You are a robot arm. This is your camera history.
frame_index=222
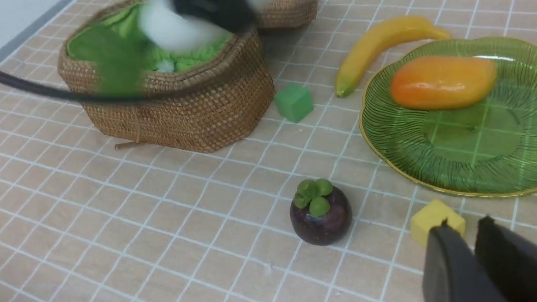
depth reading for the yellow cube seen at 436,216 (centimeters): 43.0
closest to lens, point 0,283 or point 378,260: point 378,260
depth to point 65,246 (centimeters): 56.5
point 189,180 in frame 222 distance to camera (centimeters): 58.9
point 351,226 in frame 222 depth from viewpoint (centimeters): 48.6
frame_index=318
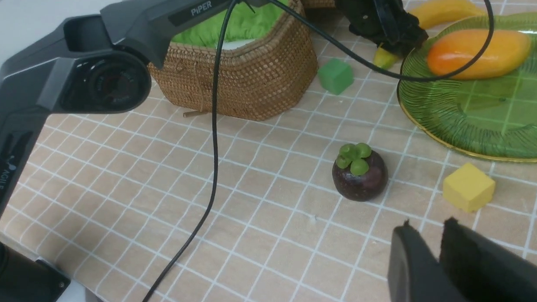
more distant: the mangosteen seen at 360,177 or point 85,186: point 85,186
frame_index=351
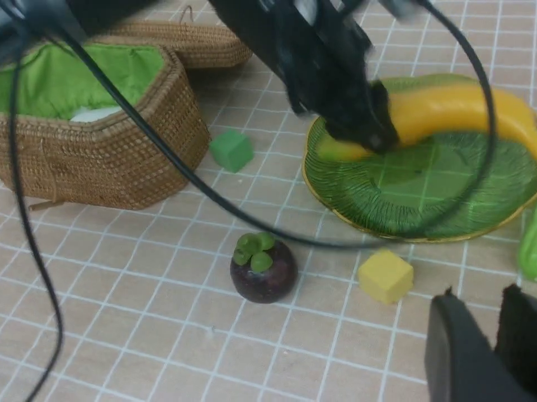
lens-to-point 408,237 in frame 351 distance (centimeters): 48.3
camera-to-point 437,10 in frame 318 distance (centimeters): 61.1
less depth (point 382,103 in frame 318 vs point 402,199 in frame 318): point 402,199 in frame 318
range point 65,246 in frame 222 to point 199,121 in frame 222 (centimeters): 21.8
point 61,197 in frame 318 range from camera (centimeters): 63.7
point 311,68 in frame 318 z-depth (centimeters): 61.5
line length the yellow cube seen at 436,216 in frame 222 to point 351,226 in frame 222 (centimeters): 9.1
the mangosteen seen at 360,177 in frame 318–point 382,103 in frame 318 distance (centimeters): 16.5
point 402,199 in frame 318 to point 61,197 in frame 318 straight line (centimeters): 51.7
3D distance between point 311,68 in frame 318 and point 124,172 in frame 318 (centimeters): 33.6
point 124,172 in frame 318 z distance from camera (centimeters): 63.0
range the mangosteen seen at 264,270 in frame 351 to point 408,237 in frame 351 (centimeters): 14.4
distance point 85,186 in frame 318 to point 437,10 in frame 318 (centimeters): 61.3
